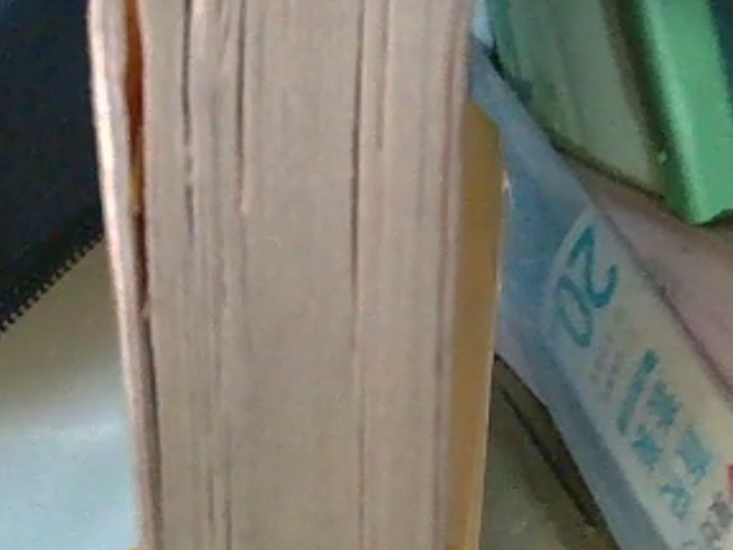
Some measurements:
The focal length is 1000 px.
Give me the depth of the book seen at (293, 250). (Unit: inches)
The camera is separated from the book seen at (293, 250) by 1.9 inches.

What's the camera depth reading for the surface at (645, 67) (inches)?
The distance from the camera to the surface at (645, 67) comes out to 10.1 inches.

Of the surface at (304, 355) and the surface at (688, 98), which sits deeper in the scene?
For the surface at (304, 355) versus the surface at (688, 98), the deeper object is the surface at (688, 98).

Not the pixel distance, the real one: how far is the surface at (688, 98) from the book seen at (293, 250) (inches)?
The distance separating the surface at (688, 98) and the book seen at (293, 250) is roughly 8.8 inches.

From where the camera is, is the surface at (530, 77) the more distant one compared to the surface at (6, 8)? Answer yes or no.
Yes

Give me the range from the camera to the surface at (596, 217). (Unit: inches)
The camera sees the surface at (596, 217) at a depth of 11.6 inches.

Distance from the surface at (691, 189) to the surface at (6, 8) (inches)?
The distance from the surface at (6, 8) to the surface at (691, 189) is 7.2 inches.

